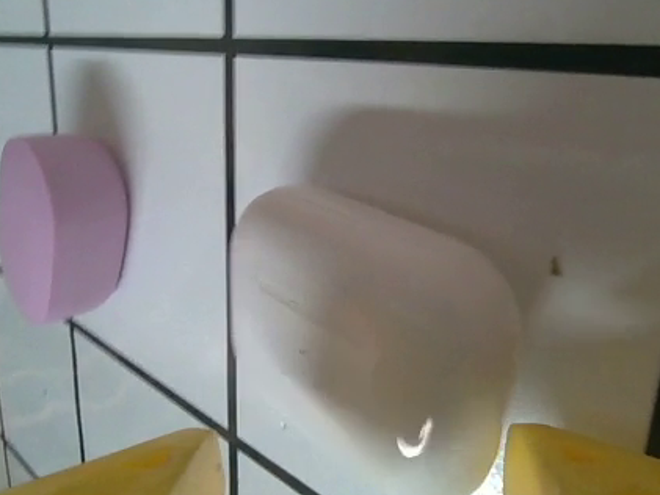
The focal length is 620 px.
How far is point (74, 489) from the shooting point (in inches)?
2.87

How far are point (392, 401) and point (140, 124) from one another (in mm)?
114

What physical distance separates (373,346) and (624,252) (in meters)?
0.04

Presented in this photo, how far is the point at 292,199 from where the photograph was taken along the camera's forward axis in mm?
109

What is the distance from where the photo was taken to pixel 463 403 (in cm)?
8.8

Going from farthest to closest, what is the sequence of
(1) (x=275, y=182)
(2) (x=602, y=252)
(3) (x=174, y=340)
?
1. (3) (x=174, y=340)
2. (1) (x=275, y=182)
3. (2) (x=602, y=252)

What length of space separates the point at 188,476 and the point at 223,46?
94mm

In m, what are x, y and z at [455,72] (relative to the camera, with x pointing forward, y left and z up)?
(0.097, -0.020, 0.028)

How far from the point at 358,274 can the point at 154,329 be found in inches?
4.31

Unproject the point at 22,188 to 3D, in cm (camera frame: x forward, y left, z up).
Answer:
(17.7, 8.7, 1.7)

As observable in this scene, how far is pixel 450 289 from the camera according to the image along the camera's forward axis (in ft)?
0.29

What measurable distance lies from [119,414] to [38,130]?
0.10m

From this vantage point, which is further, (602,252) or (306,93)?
(306,93)

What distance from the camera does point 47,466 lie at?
0.28m

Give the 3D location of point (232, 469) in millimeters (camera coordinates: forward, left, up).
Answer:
(169, 26, -60)

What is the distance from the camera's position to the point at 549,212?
0.09 metres

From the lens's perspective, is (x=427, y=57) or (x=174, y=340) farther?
(x=174, y=340)

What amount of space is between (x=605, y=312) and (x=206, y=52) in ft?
0.34

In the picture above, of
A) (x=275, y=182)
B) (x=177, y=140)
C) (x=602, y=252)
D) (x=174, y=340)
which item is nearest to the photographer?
(x=602, y=252)

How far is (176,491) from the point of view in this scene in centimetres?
7.5

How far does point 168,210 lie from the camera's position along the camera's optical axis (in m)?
0.17

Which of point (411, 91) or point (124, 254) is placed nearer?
point (411, 91)

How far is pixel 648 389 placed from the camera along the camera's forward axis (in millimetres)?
85
